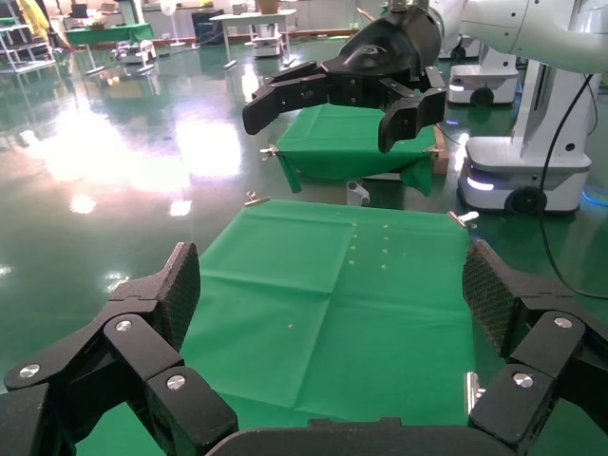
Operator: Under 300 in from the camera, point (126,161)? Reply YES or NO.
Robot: YES
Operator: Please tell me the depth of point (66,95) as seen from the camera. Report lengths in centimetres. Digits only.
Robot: 476.2
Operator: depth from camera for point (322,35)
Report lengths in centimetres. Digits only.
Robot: 675.9
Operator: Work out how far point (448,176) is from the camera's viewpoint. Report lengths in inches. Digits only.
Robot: 107.8
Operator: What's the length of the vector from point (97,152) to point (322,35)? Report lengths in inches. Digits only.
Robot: 184.8
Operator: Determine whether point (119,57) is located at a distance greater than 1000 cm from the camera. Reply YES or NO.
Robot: NO
